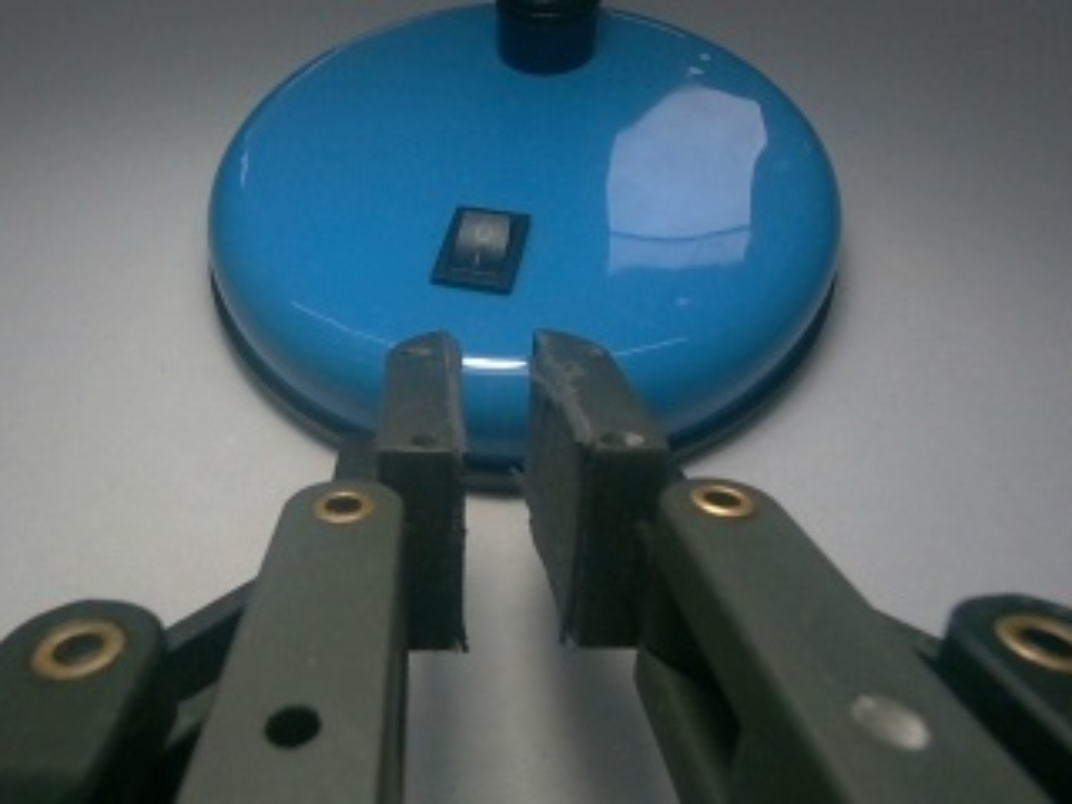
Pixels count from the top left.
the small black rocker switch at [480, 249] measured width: 1.5 cm.
